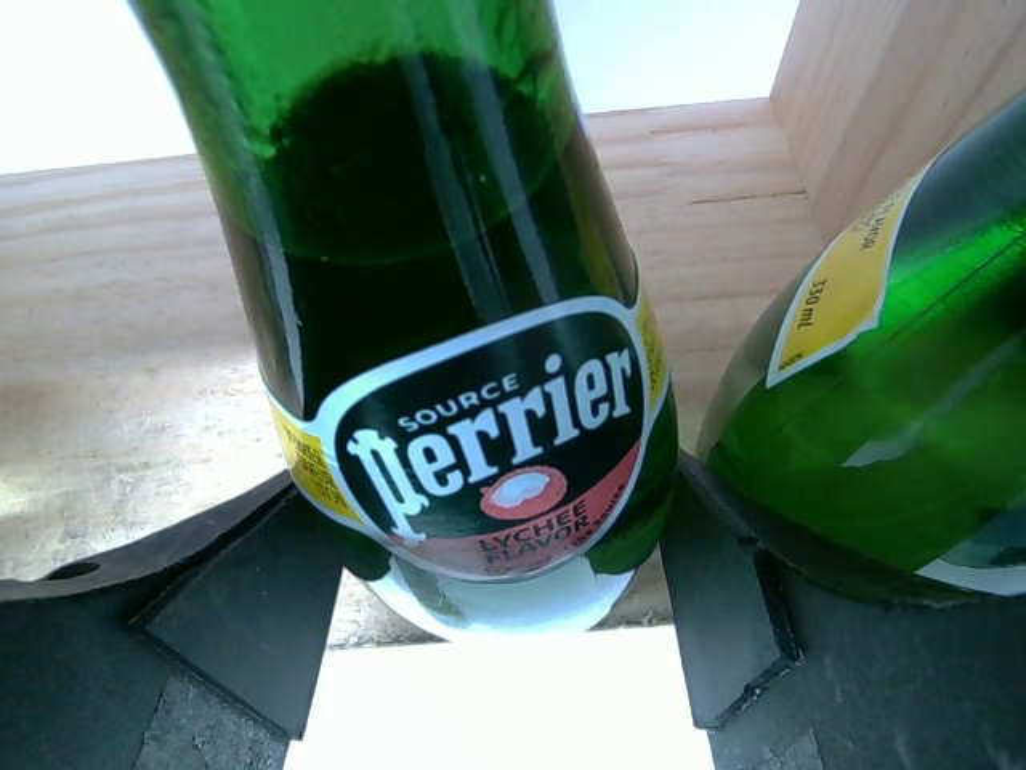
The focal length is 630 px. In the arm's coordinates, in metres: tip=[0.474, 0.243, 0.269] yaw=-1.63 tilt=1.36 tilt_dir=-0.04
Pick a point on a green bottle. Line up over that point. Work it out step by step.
Green bottle: pixel (451, 316)
Spot straight below the gripper: (503, 459)
Offset right in the picture ≈ 0.006 m (as if seen from straight overhead; perspective puts the point's pixel left of the landing spot)
Offset up in the picture ≈ -0.017 m (as if seen from straight overhead; perspective puts the point's pixel above the landing spot)
Picture right, in the arm's axes = (cos(yaw), sin(yaw)) = (cos(-1.63), sin(-1.63)) = (-0.059, -0.998)
Picture up, in the arm's axes = (-sin(yaw), cos(yaw)) = (0.998, -0.059)
Move = offset right * picture right + offset up * picture up = 0.006 * (-0.059, -0.998) + (-0.017) * (0.998, -0.059) = (-0.017, -0.005) m
New position = tip + move = (0.474, 0.243) + (-0.017, -0.005) = (0.457, 0.238) m
Length of the move = sqrt((-0.017)^2 + (-0.005)^2) = 0.018 m
Lined up to begin with (within 0.02 m)? 0.018 < 0.02, so yes
